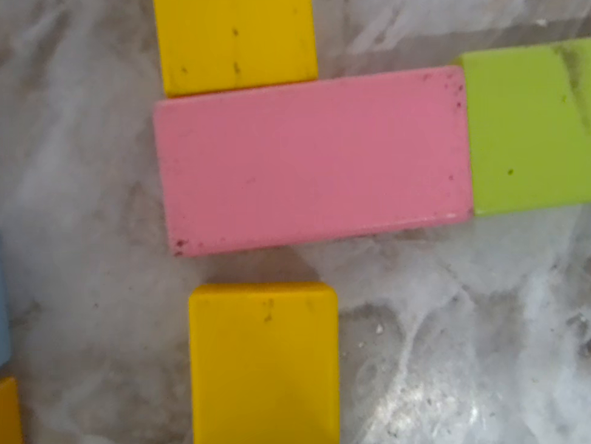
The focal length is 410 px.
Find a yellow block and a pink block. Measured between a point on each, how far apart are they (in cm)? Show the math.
Yellow block: pixel (264, 370), depth ~ 8.0 cm
Pink block: pixel (313, 160), depth ~ 7.8 cm
Gap in the image plane ~ 3.9 cm
Depth gap = 8.0 - 7.8 = 0.2 cm
Total distance = sqrt(gap in the image plane**2 + depth gap**2) = sqrt(3.9**2 + 0.2**2) = 3.9 cm
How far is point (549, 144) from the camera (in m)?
0.08
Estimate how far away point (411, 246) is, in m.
0.10
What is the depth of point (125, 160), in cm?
9.1
